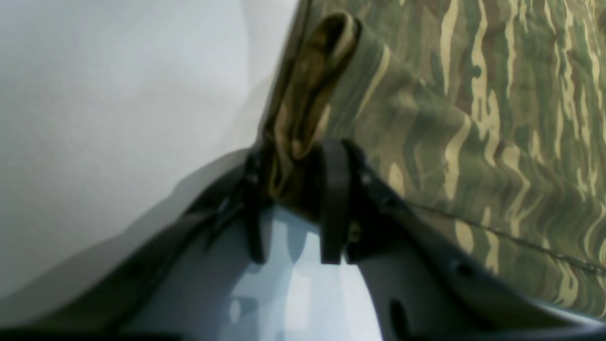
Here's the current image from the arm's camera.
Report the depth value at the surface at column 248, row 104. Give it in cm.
12.9 centimeters
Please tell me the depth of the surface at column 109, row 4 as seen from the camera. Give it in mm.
113 millimeters
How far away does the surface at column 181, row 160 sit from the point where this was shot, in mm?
113 millimeters
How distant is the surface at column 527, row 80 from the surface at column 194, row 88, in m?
0.249 meters
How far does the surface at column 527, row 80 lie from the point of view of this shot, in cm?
22.8 centimeters
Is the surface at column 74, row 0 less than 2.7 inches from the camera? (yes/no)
no
